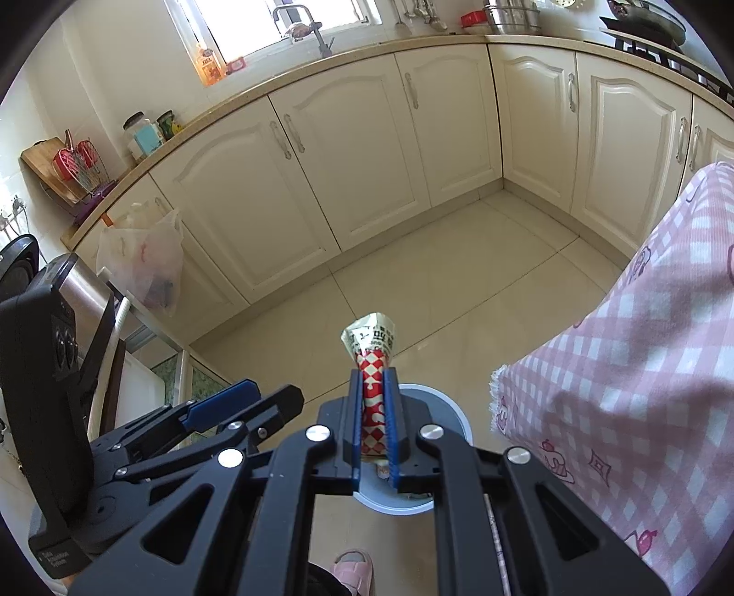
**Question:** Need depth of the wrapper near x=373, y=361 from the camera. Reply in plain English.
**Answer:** The picture puts the wrapper near x=373, y=361 at a depth of 125 mm.

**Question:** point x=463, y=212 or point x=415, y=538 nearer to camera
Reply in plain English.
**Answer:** Between point x=463, y=212 and point x=415, y=538, the one that comes first in depth is point x=415, y=538.

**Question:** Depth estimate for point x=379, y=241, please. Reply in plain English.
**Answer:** Point x=379, y=241 has a depth from the camera of 1149 mm.

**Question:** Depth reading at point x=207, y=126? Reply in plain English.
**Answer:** By my estimate, point x=207, y=126 is 590 mm from the camera.

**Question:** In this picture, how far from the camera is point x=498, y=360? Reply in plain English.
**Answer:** From where the picture was taken, point x=498, y=360 is about 747 mm away.

